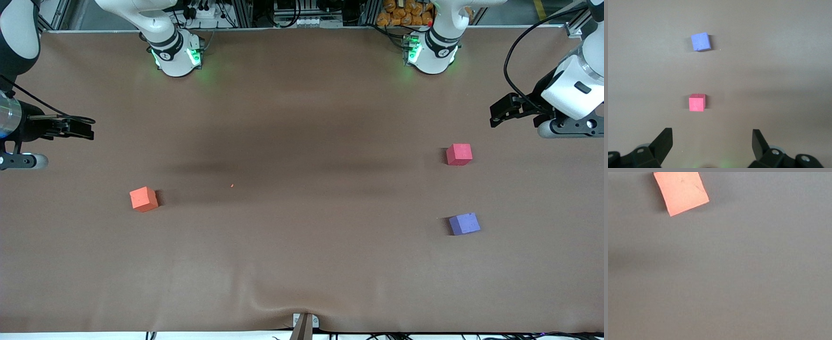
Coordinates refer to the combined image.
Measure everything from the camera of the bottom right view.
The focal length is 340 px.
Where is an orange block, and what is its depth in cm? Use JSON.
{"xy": [681, 187], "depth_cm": 46.7}
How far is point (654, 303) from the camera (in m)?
0.589
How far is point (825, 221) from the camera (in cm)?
54.5
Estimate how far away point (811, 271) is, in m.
0.575
